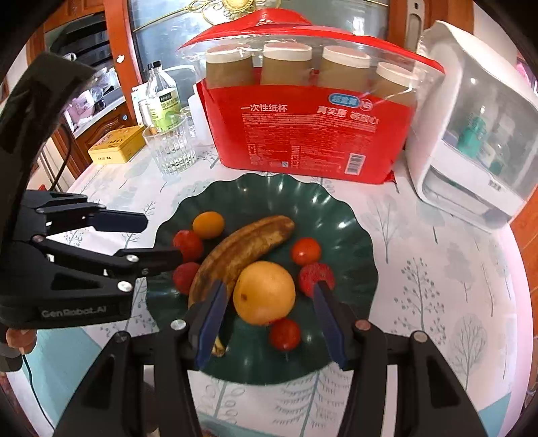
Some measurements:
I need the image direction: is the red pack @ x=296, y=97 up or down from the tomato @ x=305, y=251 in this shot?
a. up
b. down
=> a. up
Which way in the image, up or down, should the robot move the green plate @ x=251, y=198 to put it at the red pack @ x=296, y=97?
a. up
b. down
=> a. up
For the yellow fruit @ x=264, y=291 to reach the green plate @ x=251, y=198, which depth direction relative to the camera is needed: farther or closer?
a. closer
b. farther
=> b. farther
